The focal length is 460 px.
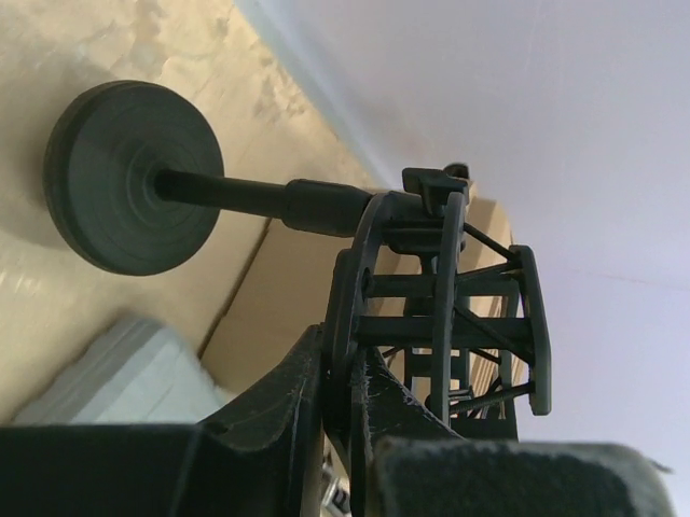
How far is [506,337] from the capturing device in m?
0.158

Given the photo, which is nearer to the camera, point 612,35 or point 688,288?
point 612,35

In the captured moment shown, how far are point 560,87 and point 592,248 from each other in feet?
1.270

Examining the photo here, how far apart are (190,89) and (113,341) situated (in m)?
0.185

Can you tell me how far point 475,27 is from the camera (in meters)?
0.351

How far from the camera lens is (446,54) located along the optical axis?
391 mm

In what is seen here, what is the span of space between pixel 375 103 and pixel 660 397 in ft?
2.171

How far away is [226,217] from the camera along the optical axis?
39.9cm

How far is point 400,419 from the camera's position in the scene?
78 mm

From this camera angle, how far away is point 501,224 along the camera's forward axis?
350 mm

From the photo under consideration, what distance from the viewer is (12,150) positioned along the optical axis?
0.253 metres

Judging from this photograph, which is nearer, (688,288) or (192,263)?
(192,263)

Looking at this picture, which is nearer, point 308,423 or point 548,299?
point 308,423

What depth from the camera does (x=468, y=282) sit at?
16.8 centimetres

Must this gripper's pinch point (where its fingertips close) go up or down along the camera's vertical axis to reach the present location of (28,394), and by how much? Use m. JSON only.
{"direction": "down", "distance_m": 0.056}

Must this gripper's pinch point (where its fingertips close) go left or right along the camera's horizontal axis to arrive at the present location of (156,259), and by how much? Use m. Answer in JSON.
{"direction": "left", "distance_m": 0.110}

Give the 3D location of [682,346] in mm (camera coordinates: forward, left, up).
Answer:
(731, -559, -145)

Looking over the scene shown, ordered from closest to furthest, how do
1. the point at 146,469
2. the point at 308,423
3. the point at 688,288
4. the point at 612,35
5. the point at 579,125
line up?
the point at 146,469 < the point at 308,423 < the point at 612,35 < the point at 579,125 < the point at 688,288

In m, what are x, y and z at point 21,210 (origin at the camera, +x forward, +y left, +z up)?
(0.261, 0.178, 0.026)

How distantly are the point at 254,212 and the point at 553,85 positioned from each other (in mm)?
292

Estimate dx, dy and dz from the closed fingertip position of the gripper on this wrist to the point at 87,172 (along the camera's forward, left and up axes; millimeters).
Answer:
(89, 128, 69)

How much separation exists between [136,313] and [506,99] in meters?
0.362

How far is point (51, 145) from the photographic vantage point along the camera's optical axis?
232 millimetres

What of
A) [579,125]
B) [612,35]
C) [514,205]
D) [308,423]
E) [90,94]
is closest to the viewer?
[308,423]

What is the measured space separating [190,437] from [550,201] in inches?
24.50

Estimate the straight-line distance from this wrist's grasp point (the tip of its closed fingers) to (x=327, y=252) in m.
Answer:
0.244

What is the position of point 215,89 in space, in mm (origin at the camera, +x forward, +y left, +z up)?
(364, 100, 131)
